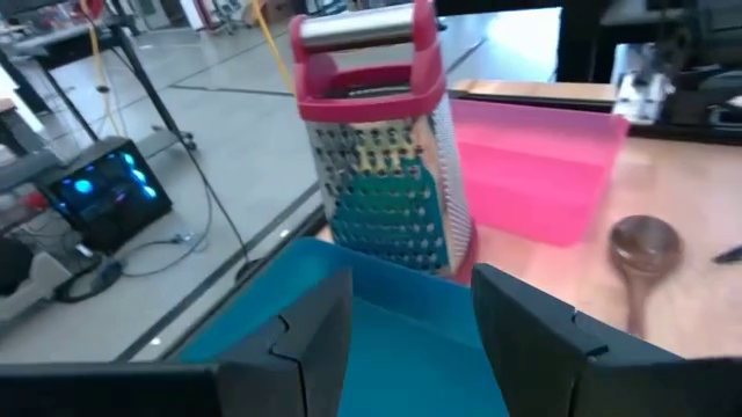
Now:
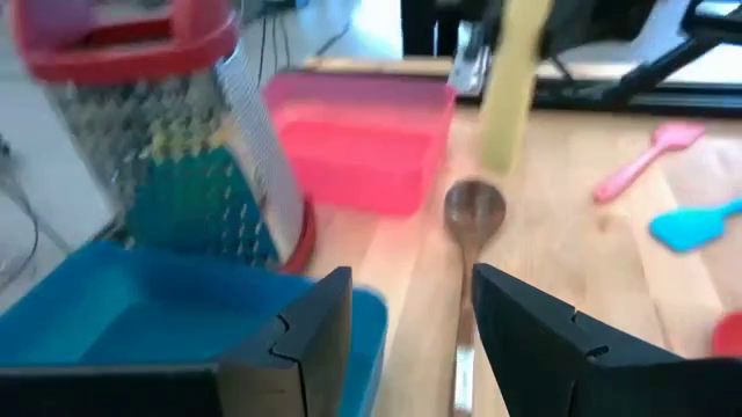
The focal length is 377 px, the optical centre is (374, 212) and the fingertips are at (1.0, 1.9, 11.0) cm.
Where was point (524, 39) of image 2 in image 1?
out of view
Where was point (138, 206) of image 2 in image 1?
[346, 213]
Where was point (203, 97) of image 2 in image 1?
[422, 133]
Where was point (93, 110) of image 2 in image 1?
[336, 138]
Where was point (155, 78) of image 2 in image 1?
[393, 118]
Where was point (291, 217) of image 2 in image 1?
[461, 235]
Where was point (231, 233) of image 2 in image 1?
[415, 243]
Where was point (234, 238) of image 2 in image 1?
[417, 248]
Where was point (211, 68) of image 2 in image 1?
[432, 109]
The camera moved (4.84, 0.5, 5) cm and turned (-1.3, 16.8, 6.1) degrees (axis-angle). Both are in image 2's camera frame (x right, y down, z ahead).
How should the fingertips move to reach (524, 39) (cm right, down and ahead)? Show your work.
Match in image 1: out of view, so can't triangulate
Depth ≈ 13.5 cm
Right of the camera = (x - centre x) · depth / focal length = (524 - 374) · 13.5 / 377 = 5.4 cm
Down from the camera = (y - centre y) · depth / focal length = (39 - 212) · 13.5 / 377 = -6.2 cm
From the fingertips = (right, down, depth) - fingertips = (5.4, -6.2, 13.5) - (1.0, 1.9, 11.0) = (4.4, -8.1, 2.5) cm
Between the fingers? no
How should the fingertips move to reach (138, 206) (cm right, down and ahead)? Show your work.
Match in image 1: (346, 213)
Lens distortion: small
Without the rotation = (346, 213) rotated by (1.3, -16.8, -6.1) degrees = (229, 214)
Shift in x = 229 - 138 = 91 px
Pixels from centre = 229 - 374 = -145 px
Depth = (focal length · move right - pixels from centre · move ahead) / shift = (377 · 4.84 - (-145) · 5) / 91 = (1824.68 - (-725)) / 91 = 2549.68 / 91 = 28.0 cm
Right of the camera = (x - centre x) · depth / focal length = (138 - 374) · 28.0 / 377 = -17.5 cm
Down from the camera = (y - centre y) · depth / focal length = (206 - 212) · 28.0 / 377 = -0.4 cm
From the fingertips = (right, down, depth) - fingertips = (-17.5, -0.4, 28.0) - (1.0, 1.9, 11.0) = (-18.5, -2.3, 17.0) cm
Between the fingers? no
